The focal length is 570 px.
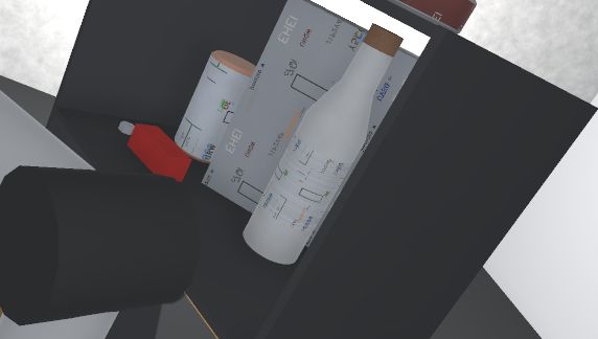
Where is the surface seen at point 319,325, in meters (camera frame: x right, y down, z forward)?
(0.015, 0.116, 0.426)

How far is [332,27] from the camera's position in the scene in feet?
1.829

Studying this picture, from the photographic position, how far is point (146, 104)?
2.282 feet

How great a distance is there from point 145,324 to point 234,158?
0.996 ft

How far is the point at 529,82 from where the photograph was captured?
413mm

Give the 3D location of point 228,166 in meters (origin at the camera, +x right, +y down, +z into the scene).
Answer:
(-0.076, -0.003, 0.614)

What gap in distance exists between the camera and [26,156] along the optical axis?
1.108ft

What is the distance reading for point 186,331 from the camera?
2.601 feet

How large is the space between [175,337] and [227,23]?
422mm

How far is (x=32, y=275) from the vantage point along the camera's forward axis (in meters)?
0.283

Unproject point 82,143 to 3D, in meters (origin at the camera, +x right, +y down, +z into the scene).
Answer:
(-0.223, -0.027, 0.575)

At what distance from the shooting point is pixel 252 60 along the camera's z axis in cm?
76.6

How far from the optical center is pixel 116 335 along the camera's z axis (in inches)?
28.21

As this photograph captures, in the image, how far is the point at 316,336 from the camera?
0.433 m

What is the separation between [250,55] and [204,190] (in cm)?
23.1
